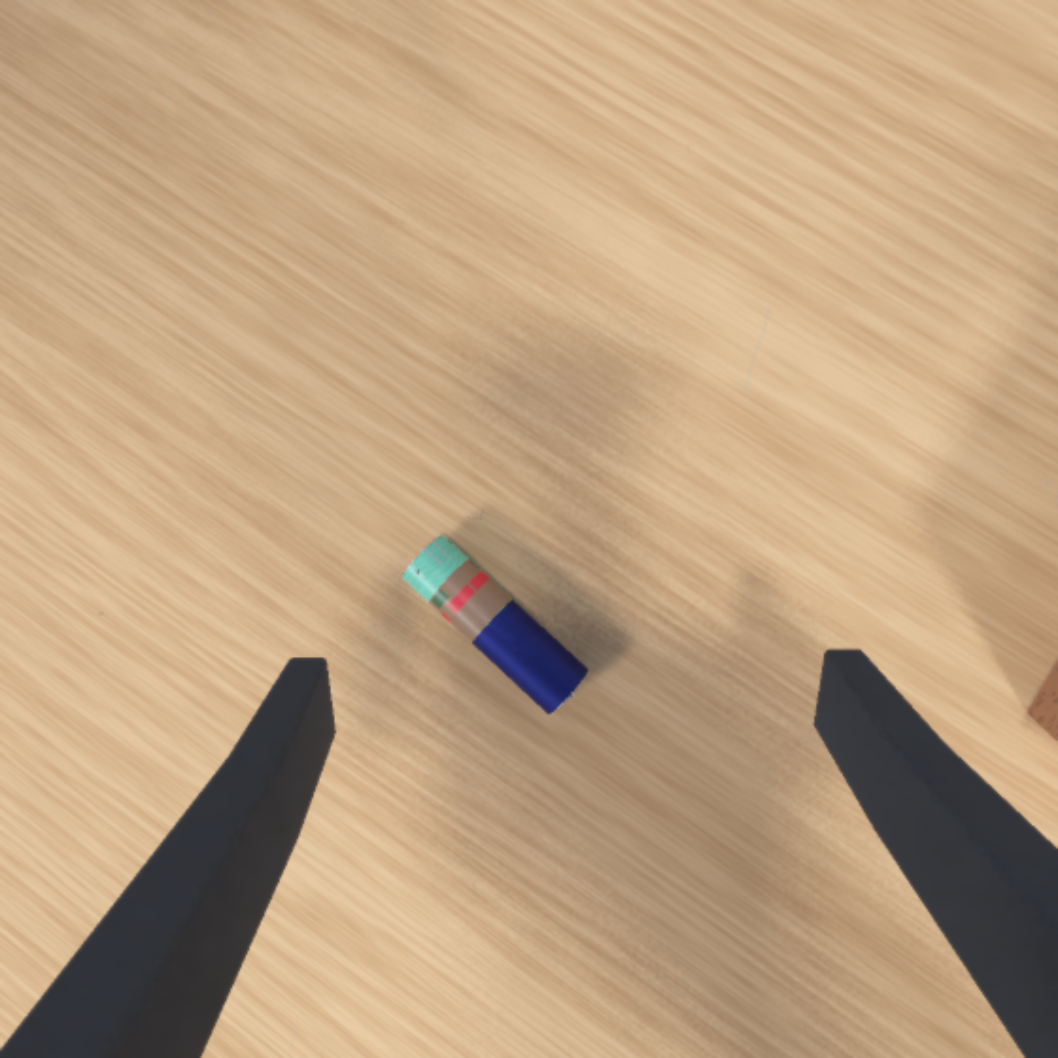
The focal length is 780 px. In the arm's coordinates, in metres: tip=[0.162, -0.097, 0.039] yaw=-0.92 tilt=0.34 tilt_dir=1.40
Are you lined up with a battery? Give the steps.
Battery: at (495, 624)
Going straight down, the gripper lands at: (632, 577)
Offset right in the image ≈ -0.043 m
Offset up in the image ≈ -0.014 m
Image right, in the arm's axes = (cos(yaw), sin(yaw)) = (cos(-0.92), sin(-0.92)) = (0.606, -0.796)
Image up, in the arm's axes = (-sin(yaw), cos(yaw)) = (0.796, 0.606)
Move = offset right × image right + offset up × image up = -0.043 × (0.606, -0.796) + (-0.014) × (0.796, 0.606) = (-0.037, 0.026) m
New position = tip + move = (0.162, -0.097) + (-0.037, 0.026) = (0.125, -0.071) m
Distance to move = √((-0.037)² + 0.026²) = 0.045 m
Lined up (within 0.02 m)? 0.045 ≥ 0.02, so no
